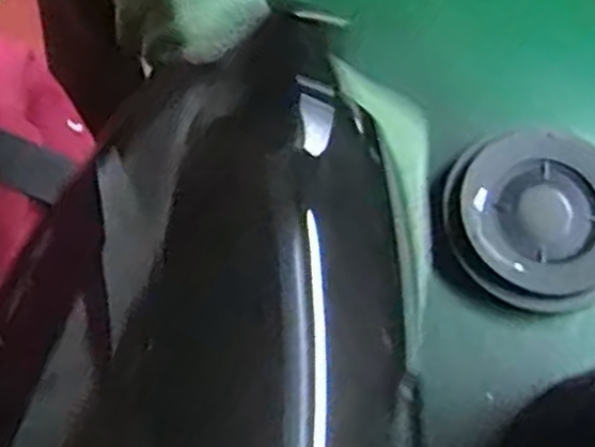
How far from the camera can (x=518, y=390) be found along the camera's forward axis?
0.496m

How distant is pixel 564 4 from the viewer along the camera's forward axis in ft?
1.958

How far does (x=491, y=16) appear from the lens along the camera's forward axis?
0.605 metres

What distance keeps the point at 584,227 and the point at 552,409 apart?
0.116 m

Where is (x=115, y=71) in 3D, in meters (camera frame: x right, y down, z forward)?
(-0.234, -0.196, 1.013)

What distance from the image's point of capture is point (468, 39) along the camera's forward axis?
0.611 m

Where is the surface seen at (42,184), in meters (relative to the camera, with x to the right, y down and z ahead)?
(-0.138, -0.021, 0.422)

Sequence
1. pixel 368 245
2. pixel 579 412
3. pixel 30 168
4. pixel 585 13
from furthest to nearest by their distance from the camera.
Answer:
pixel 585 13 > pixel 579 412 > pixel 30 168 > pixel 368 245

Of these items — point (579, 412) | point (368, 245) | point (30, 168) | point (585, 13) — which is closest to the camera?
point (368, 245)

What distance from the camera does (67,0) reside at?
3.288 ft

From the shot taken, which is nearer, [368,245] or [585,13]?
[368,245]

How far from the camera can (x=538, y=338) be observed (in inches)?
19.82

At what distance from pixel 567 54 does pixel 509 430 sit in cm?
27.7

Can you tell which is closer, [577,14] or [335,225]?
[335,225]

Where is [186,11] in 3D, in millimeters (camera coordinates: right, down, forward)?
(-36, -69, 256)

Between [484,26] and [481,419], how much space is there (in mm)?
294

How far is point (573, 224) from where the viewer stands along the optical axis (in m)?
0.510

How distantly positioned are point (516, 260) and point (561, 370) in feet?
0.246

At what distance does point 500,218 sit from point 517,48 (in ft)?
0.525

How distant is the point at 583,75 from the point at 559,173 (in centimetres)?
10.2

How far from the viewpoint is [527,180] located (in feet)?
1.707

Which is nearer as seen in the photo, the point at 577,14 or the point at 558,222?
the point at 558,222

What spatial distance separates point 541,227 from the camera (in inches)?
20.01
